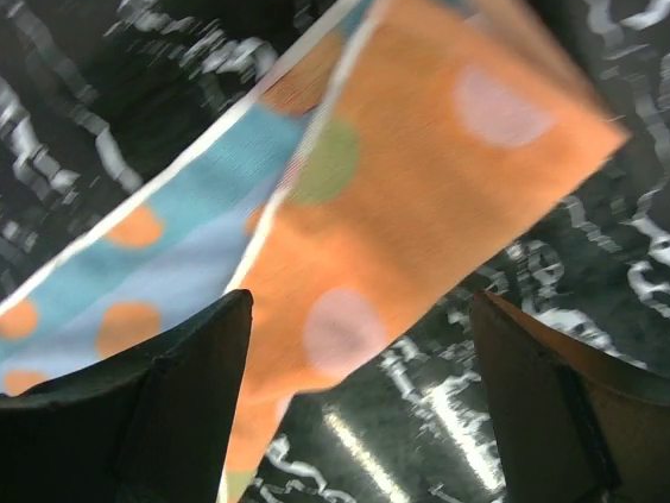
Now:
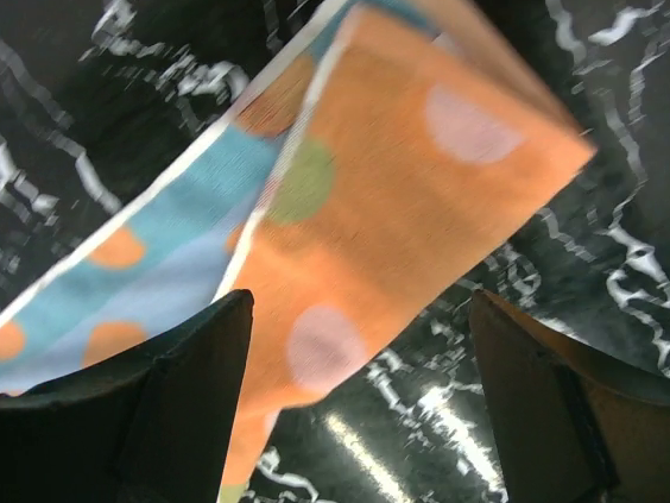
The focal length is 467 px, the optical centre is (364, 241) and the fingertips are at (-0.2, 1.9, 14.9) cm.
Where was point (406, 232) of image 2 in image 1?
[431, 215]
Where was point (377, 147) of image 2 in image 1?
[404, 127]
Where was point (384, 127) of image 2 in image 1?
[412, 108]
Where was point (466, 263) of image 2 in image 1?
[490, 248]
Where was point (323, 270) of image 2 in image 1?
[344, 253]
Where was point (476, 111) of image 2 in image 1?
[507, 92]
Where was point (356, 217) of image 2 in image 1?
[381, 199]
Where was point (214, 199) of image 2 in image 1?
[235, 178]
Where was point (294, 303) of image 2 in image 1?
[312, 286]
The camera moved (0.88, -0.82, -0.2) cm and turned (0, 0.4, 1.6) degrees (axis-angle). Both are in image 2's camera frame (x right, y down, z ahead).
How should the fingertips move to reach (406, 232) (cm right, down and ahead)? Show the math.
Same point in image 1: (431, 215)
Lens distortion: small
With the camera's turn undone = (431, 215) rotated by (0, -0.4, -1.6) degrees = (427, 213)
Disparity in x = 427 − 406 = 21 px
Pixels from centre = 427 − 364 = 63 px
Depth = (focal length × move right − pixels from centre × move ahead) / disparity = (467 × 0.88 − 63 × (-0.2)) / 21 = (410.96 − (-12.6)) / 21 = 423.56 / 21 = 20.2 cm
Right of the camera = (x − centre x) × depth / focal length = (406 − 364) × 20.2 / 467 = 1.8 cm
Down from the camera = (y − centre y) × depth / focal length = (232 − 241) × 20.2 / 467 = -0.4 cm
Offset = (right, down, depth) − fingertips = (1.8, -0.4, 20.2) − (-0.2, 1.9, 14.9) = (2.0, -2.3, 5.3) cm
Would closing now pinch that exact spot? no
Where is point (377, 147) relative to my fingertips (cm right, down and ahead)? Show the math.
Same point in image 1: (404, 127)
Lens distortion: small
With the camera's turn undone = (404, 127) rotated by (0, -0.4, -1.6) degrees = (398, 126)
Disparity in x = 398 − 377 = 21 px
Pixels from centre = 398 − 364 = 34 px
Depth = (focal length × move right − pixels from centre × move ahead) / disparity = (467 × 0.88 − 34 × (-0.2)) / 21 = (410.96 − (-6.8)) / 21 = 417.76 / 21 = 19.9 cm
Right of the camera = (x − centre x) × depth / focal length = (377 − 364) × 19.9 / 467 = 0.6 cm
Down from the camera = (y − centre y) × depth / focal length = (147 − 241) × 19.9 / 467 = -4.0 cm
Offset = (right, down, depth) − fingertips = (0.6, -4.0, 19.9) − (-0.2, 1.9, 14.9) = (0.8, -5.9, 5.0) cm
Would closing now pinch that exact spot? no
